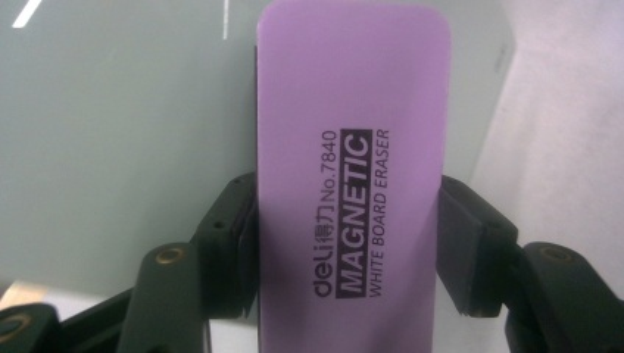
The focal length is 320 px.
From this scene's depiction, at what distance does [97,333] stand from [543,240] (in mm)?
202

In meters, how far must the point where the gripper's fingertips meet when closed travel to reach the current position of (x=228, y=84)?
0.070

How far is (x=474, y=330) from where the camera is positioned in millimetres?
171

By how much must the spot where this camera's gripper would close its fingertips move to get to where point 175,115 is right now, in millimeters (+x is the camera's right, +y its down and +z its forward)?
(-71, -35, 30)

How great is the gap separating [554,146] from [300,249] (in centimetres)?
18.4

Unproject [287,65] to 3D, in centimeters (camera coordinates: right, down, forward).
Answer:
(-0.6, -2.7, 7.6)

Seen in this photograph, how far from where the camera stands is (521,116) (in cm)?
20.1

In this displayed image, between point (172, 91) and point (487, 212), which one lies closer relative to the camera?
point (487, 212)

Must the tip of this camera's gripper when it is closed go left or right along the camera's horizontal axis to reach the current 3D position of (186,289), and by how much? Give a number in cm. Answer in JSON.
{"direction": "left", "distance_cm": 3.2}

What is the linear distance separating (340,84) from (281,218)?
0.037m

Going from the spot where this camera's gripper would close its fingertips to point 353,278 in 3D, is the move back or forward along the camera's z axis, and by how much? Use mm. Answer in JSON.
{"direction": "back", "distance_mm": 29}

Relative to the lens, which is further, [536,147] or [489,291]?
[536,147]

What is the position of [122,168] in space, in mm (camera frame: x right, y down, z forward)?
(-85, -4, 142)

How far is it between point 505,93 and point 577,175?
67mm

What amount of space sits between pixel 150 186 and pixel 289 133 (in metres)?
0.088

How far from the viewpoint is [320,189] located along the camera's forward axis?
0.082 metres

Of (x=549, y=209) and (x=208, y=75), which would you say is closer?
(x=208, y=75)

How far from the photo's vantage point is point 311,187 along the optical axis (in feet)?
0.268

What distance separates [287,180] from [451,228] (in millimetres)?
44

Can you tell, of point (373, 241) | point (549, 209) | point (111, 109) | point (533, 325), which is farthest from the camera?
point (549, 209)

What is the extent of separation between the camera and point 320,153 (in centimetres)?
8.1

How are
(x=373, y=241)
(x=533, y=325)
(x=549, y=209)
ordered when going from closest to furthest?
(x=533, y=325) → (x=373, y=241) → (x=549, y=209)

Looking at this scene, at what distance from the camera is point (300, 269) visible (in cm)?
8.4

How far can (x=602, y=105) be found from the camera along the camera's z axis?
18.6 cm

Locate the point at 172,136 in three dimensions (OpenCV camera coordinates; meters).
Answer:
(-0.062, -0.018, 0.142)

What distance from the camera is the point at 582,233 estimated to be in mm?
168

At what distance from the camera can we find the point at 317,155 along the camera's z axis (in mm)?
81
